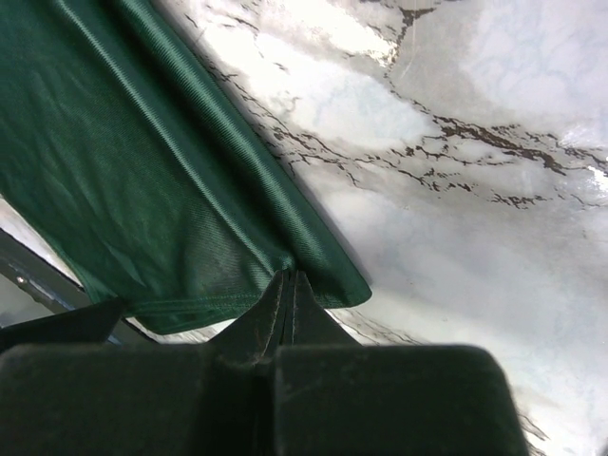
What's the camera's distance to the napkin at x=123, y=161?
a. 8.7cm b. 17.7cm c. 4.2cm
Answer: b
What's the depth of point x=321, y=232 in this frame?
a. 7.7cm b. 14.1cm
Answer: b
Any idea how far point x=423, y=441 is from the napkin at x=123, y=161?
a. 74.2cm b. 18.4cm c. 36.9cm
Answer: b
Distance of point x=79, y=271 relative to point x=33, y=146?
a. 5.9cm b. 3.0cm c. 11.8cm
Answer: c
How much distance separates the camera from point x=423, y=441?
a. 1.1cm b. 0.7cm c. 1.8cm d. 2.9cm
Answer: d
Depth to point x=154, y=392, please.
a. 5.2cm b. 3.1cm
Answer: b
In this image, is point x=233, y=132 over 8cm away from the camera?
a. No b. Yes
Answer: b
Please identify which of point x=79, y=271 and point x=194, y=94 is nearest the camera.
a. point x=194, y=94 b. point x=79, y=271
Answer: a
